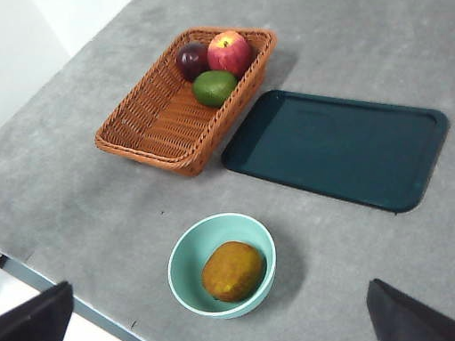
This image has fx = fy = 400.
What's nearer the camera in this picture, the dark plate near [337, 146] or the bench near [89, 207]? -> dark plate
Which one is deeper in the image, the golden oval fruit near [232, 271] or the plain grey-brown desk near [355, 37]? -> plain grey-brown desk
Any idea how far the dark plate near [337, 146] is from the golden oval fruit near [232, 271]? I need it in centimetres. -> 23.0
